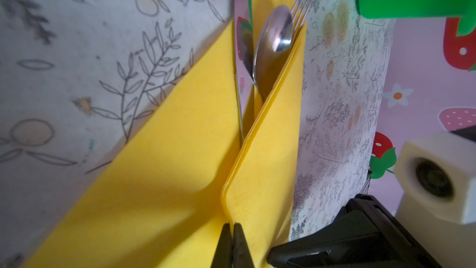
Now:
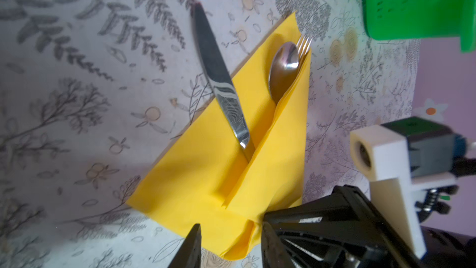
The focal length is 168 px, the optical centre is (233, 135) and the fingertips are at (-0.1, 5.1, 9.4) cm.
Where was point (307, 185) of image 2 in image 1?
[295, 188]
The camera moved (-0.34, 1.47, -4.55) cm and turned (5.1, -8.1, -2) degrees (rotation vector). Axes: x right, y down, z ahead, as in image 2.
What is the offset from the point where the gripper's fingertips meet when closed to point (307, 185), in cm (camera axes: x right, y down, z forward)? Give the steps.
In image 1: (295, 188)
Lens distortion: small
Without the rotation = (295, 188) rotated by (-5.1, 8.1, 2) degrees = (324, 212)
Disparity in y = 212 - 185 = 27 px
Pixels from centre = 212 - 135 = 77 px
Depth = (focal length · move down - pixels from centre · move ahead) / disparity = (168 · 1.47 - 77 · (-4.55)) / 27 = (246.96 - (-350.35)) / 27 = 597.31 / 27 = 22.1 cm
Right of the camera ≈ 9.8 cm
Down from the camera ≈ 6.1 cm
Offset = (right, down, depth) - fingertips = (9.8, 6.1, 22.1) - (-0.1, 5.1, 9.4) = (9.9, 1.0, 12.7) cm
Between the fingers? no
